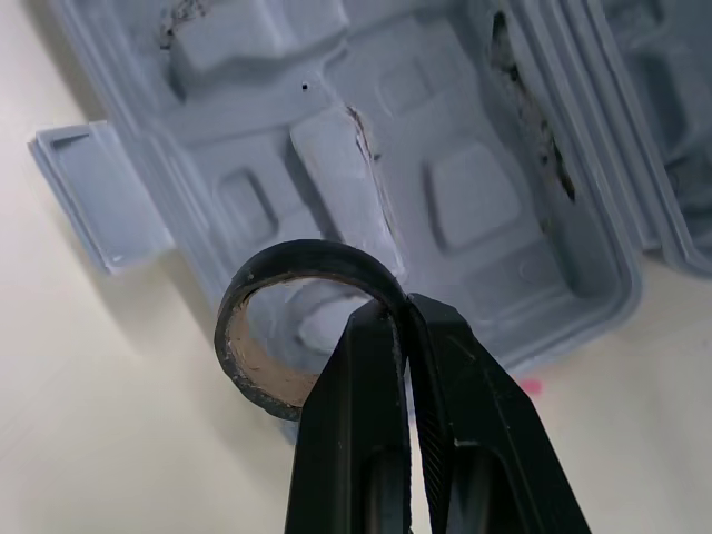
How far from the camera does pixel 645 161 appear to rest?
0.121 m

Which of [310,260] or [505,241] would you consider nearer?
[310,260]

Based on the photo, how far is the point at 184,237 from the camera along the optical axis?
118 millimetres

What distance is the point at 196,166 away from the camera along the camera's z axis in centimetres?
11.9

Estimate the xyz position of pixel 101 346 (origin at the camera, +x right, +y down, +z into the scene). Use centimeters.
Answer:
(-8.1, 2.5, 13.7)

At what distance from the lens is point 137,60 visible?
0.378ft

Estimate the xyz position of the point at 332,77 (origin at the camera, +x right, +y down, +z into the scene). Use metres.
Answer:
(-0.007, -0.053, 0.121)

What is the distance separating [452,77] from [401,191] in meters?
0.035

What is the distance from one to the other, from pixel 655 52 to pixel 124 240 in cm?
15.8

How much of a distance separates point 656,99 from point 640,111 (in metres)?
0.015

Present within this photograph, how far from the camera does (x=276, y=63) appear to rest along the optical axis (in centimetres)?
11.9

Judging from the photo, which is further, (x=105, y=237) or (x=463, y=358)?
(x=105, y=237)

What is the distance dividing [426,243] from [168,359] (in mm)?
88

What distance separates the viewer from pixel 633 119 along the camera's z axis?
11.9 centimetres

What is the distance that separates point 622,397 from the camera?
0.144m

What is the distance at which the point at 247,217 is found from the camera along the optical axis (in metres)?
0.123

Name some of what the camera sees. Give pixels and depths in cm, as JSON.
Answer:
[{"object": "black tape roll", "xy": [306, 256], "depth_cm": 8.1}]
